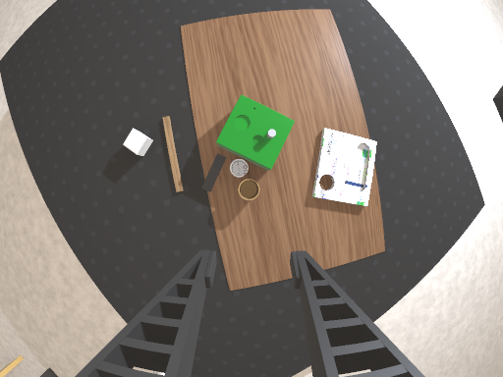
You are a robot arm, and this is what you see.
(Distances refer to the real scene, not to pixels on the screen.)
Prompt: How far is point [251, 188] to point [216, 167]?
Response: 7.5 cm

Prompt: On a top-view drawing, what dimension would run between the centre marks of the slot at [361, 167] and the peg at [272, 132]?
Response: 19.6 cm

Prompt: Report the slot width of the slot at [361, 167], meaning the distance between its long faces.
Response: 3.2 cm

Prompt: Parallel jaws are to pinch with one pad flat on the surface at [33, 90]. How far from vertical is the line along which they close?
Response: 0°

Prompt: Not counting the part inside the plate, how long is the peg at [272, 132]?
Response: 1.6 cm

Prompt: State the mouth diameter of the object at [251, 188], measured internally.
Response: 3.3 cm

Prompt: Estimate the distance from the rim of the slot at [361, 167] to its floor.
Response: 0.9 cm

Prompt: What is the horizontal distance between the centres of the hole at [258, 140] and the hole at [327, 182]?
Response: 15.3 cm

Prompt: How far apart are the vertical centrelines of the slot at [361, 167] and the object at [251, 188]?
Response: 22.9 cm

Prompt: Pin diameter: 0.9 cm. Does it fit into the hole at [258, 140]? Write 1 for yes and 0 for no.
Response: 1

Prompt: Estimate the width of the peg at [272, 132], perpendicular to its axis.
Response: 1.3 cm

